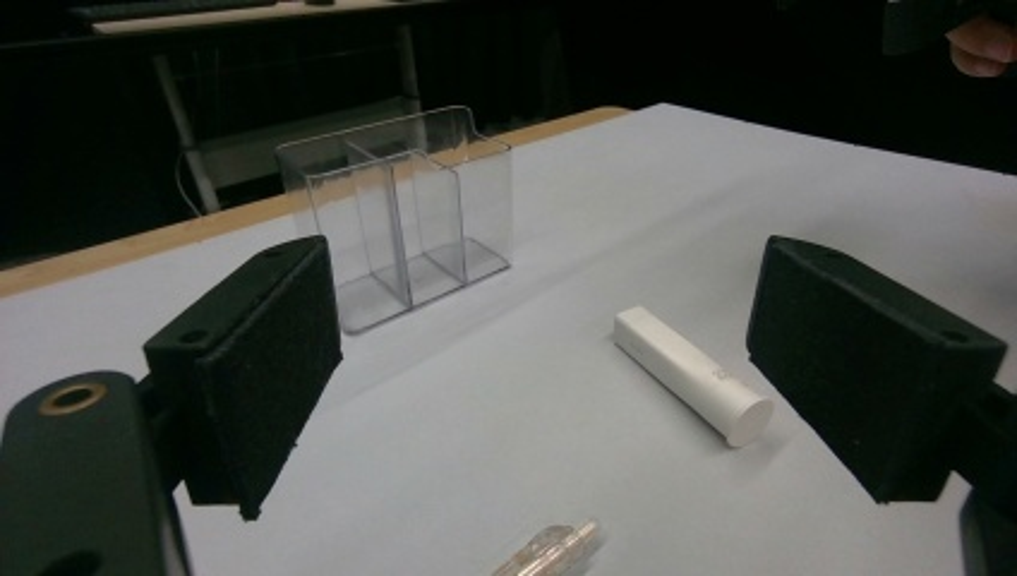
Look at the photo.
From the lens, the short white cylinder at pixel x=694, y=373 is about 25 cm away.
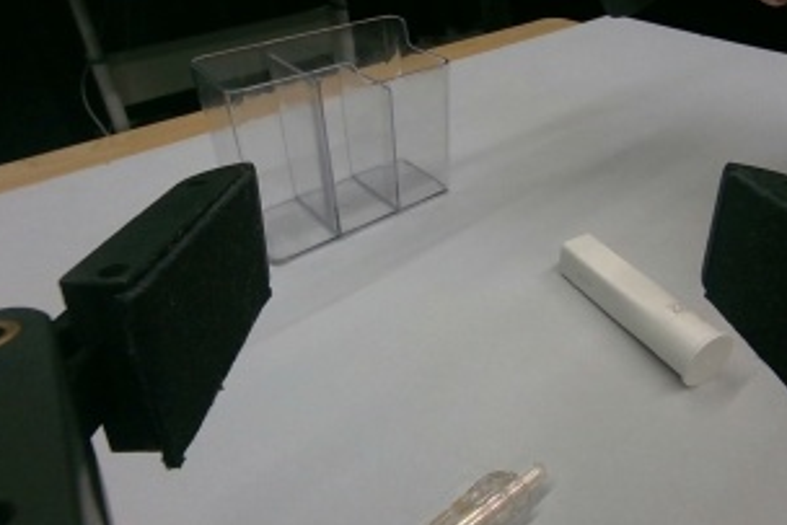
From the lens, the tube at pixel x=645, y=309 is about 25 cm away.
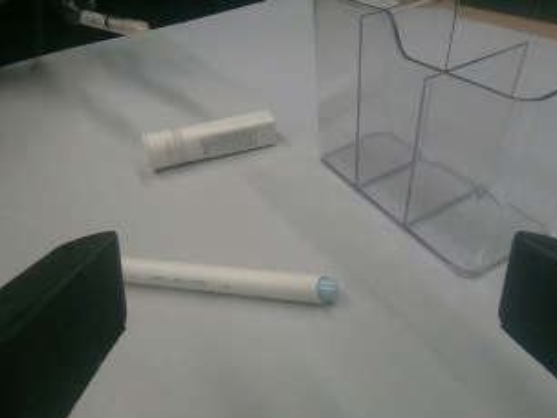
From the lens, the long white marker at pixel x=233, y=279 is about 18 cm away.
